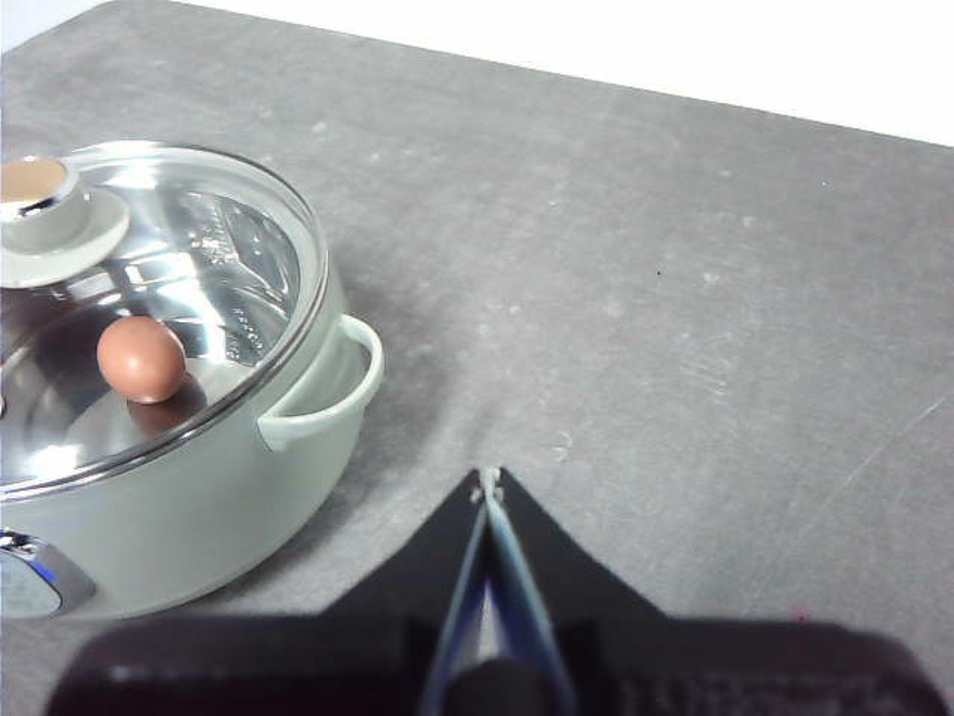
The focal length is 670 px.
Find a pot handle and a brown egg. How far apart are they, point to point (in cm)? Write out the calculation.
Pot handle: pixel (279, 428), depth ≈ 29.6 cm
Brown egg: pixel (140, 354), depth ≈ 35.8 cm
Gap in the image plane ≈ 9.8 cm
Depth gap = 35.8 - 29.6 = 6.2 cm
Distance = sqrt(gap in the image plane^2 + depth gap^2) = sqrt(9.8^2 + 6.2^2) = 11.6 cm
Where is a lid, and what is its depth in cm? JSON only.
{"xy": [213, 252], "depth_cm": 42.1}
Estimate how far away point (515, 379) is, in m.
0.464
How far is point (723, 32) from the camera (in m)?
0.668
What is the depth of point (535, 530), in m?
0.102
